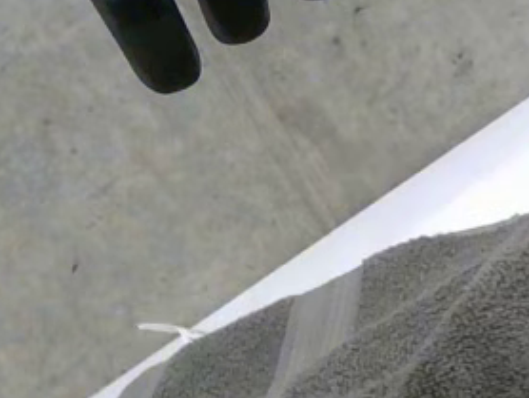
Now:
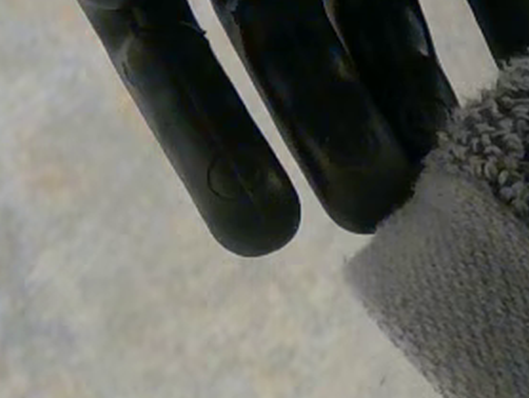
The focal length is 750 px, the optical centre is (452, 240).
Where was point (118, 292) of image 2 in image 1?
out of view
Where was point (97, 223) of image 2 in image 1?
out of view
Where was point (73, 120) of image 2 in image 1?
out of view
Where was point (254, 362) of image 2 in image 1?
out of view
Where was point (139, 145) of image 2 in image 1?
out of view
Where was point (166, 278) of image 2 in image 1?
out of view
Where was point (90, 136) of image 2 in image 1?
out of view
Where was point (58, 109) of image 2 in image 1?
out of view
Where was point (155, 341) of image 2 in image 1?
out of view
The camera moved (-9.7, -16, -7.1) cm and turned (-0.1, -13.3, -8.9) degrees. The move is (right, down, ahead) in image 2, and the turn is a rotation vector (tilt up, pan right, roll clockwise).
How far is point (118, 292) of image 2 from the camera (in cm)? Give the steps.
In image 1: out of view, so can't triangulate
Depth ≈ 68.5 cm
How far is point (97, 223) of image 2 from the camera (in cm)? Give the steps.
In image 1: out of view, so can't triangulate
Depth ≈ 67.4 cm
